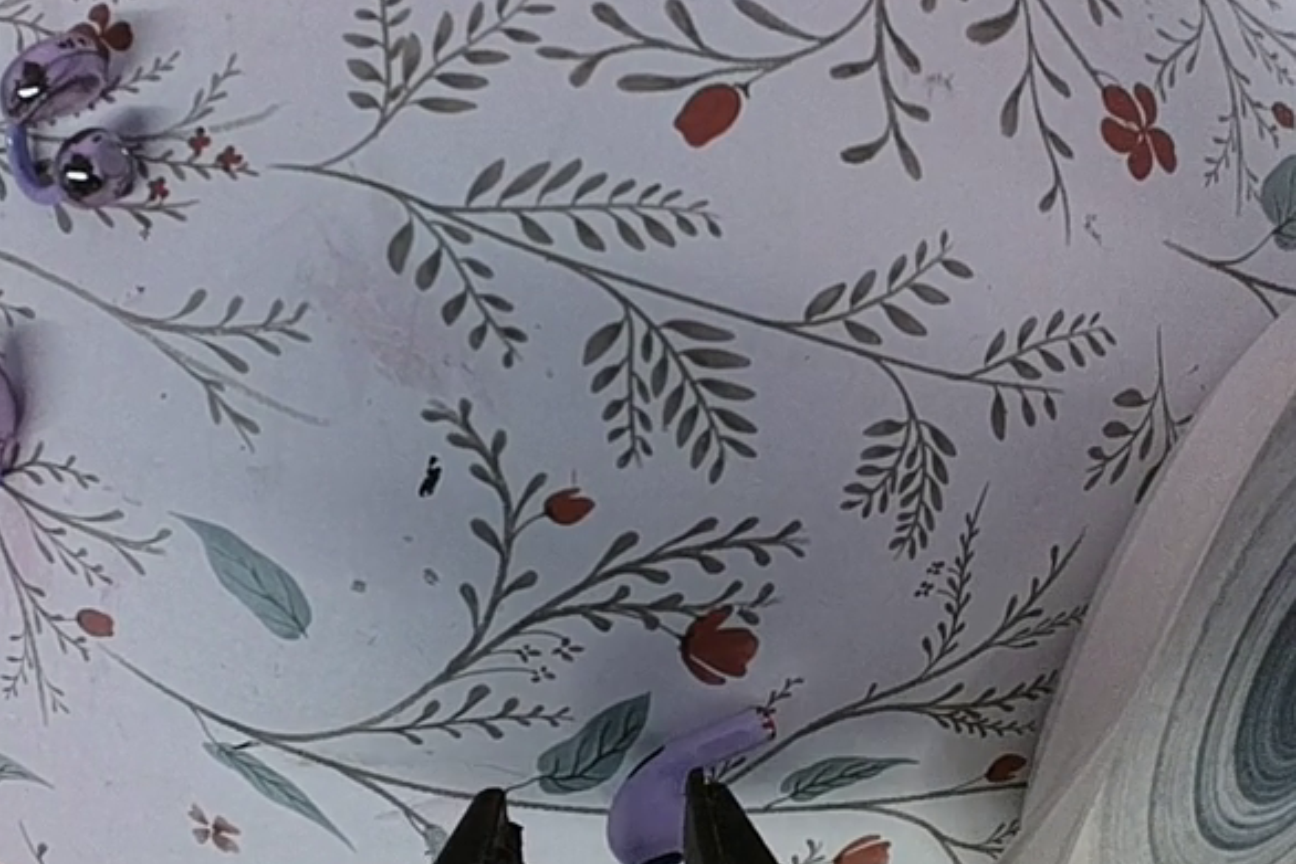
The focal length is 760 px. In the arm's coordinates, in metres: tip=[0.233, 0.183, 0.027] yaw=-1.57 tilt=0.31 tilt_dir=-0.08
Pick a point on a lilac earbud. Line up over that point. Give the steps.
Lilac earbud: at (649, 803)
Where the gripper would land: (597, 742)
Gap right in the picture ≈ 0.007 m
Gap up in the picture ≈ -0.006 m
Picture right, in the arm's axes = (cos(yaw), sin(yaw)) = (cos(-1.57), sin(-1.57)) = (0.001, -1.000)
Picture up, in the arm's axes = (-sin(yaw), cos(yaw)) = (1.000, 0.001)
Move = gap right × picture right + gap up × picture up = 0.007 × (0.001, -1.000) + (-0.006) × (1.000, 0.001) = (-0.006, -0.007) m
New position = tip + move = (0.233, 0.183) + (-0.006, -0.007) = (0.227, 0.176) m
Distance to move = √((-0.006)² + (-0.007)²) = 0.009 m
Lined up to begin with (within 0.02 m)? 0.009 < 0.02, so yes
